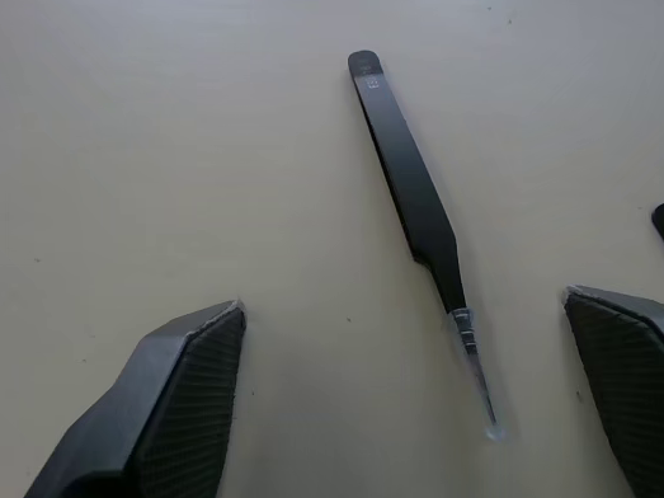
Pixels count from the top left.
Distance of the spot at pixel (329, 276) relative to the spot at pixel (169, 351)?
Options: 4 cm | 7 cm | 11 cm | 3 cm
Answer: 4 cm
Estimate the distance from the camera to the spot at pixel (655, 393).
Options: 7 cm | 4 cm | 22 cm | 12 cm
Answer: 7 cm
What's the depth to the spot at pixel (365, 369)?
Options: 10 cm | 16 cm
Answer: 10 cm
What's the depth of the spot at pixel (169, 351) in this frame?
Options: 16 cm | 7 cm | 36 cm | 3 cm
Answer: 7 cm
